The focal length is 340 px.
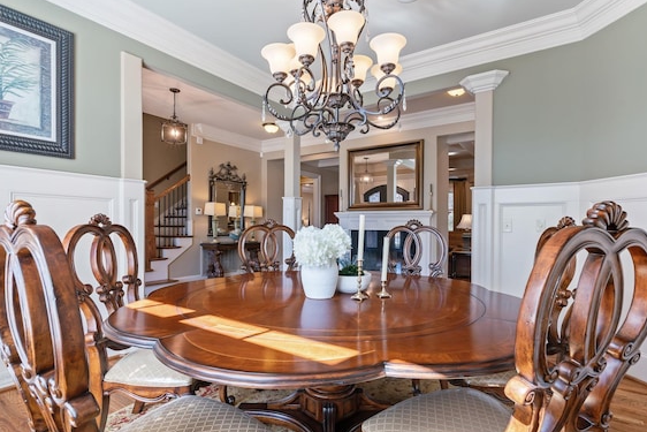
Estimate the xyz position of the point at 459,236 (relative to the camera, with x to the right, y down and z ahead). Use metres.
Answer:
(2.99, 0.46, 7.37)

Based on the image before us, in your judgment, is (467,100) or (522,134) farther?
(467,100)

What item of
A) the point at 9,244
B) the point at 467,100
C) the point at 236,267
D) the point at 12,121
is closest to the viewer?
the point at 9,244

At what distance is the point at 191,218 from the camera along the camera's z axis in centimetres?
588

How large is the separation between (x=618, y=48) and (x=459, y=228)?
4943 millimetres

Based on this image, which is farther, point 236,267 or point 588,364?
point 236,267

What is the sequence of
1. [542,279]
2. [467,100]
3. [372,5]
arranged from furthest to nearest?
[467,100], [372,5], [542,279]

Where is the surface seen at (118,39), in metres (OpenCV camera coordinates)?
(-1.53, -1.31, 2.60)

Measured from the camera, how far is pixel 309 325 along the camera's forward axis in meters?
1.07

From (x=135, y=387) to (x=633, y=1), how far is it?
3.63m

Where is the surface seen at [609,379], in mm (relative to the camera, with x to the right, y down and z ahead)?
(611, 349, 705)

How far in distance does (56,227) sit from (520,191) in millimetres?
3483

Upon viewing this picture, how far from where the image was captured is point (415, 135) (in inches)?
200

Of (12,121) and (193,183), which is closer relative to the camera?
(12,121)

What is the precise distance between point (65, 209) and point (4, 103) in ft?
2.27

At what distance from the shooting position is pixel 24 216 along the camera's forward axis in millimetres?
638

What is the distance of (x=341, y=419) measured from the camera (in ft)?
4.99

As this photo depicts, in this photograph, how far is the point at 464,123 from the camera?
466 cm

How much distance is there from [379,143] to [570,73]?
291cm

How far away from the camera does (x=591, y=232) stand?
57cm

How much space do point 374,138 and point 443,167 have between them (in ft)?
3.80

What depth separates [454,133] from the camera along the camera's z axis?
4.75 metres

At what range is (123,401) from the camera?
1977 millimetres
